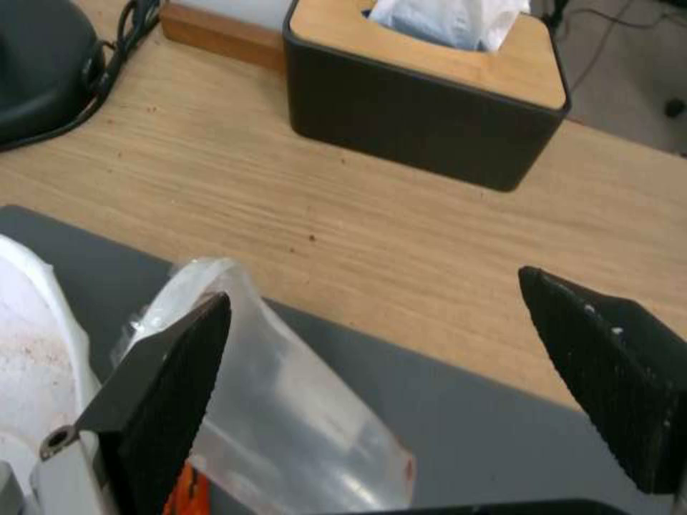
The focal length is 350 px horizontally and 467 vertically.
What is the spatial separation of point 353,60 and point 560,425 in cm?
26.3

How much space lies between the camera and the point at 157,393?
0.077 metres

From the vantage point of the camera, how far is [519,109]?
27.8cm

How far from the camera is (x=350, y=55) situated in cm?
27.9

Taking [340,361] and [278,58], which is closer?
[340,361]

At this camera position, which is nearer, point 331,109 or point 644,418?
point 644,418

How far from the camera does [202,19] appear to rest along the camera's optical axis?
369 millimetres

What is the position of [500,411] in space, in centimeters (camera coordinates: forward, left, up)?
(25.6, -11.7, -8.4)

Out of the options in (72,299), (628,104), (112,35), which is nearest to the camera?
(72,299)

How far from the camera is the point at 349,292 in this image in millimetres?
284

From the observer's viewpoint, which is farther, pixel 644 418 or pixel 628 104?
pixel 628 104

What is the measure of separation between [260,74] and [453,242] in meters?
0.243

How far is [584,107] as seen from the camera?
60.16 inches

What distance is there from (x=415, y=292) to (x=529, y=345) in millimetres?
96

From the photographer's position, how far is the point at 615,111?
5.035 feet

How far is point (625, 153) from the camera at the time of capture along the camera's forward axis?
0.380 metres

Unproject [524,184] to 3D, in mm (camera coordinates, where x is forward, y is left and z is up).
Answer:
(346, -181, 57)

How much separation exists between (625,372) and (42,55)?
457mm

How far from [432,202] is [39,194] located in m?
0.345

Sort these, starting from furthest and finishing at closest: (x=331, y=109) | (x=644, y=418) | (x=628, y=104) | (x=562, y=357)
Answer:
(x=628, y=104), (x=331, y=109), (x=562, y=357), (x=644, y=418)

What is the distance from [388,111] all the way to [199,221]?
0.179 meters

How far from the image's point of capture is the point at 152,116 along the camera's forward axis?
1.112 ft

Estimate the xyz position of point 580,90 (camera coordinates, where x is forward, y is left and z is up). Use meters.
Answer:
(1.571, -1.080, 0.582)
